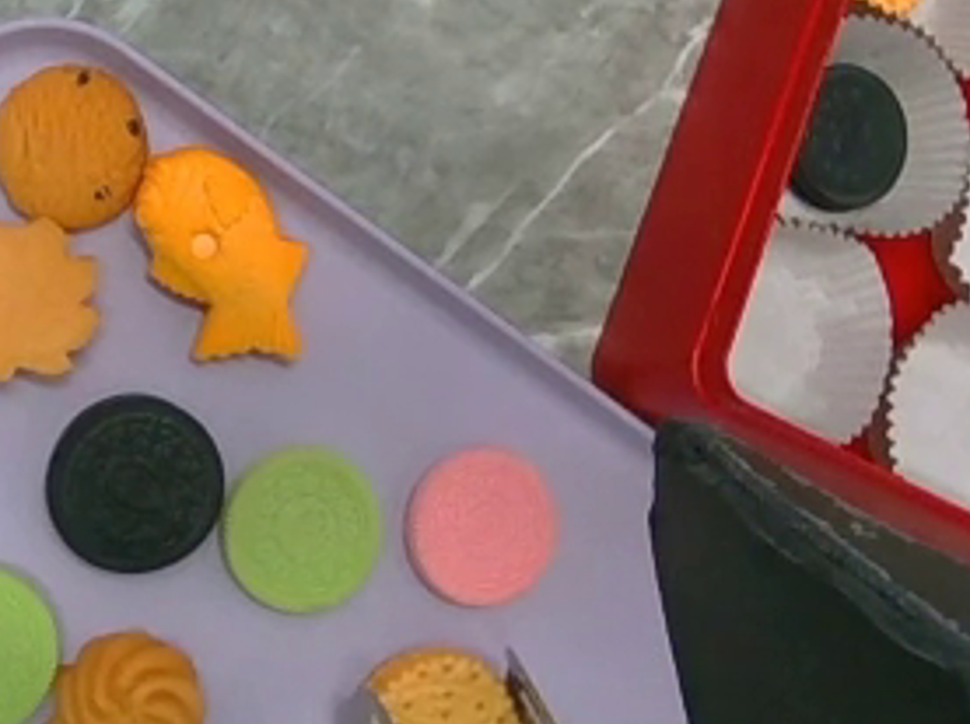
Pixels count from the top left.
Which has less clearance from the photo's top edge, the pink disc or the orange cookie at 71,148?
Options: the pink disc | the orange cookie
the orange cookie
Counting pixel rows from the top of the image, which of the orange cookie at 71,148 or the pink disc has the higher row index?
Options: the pink disc | the orange cookie
the pink disc
Splitting the image with a vertical line between the pink disc and the orange cookie at 71,148, is the pink disc in the right or left part?
Options: left | right
right
Sorting detections by x descending, would the black cookie at 131,487 come after or before an object sitting exactly at the image centre?
Options: after | before
after
With the gripper at the image centre, which of its sides is less likely to bump the orange cookie at 71,148, right or left?
Options: right | left
right
If the arm swaps the places of the black cookie at 131,487 and the pink disc, which way does the pink disc travel in the image, right or left?
Options: right | left
left
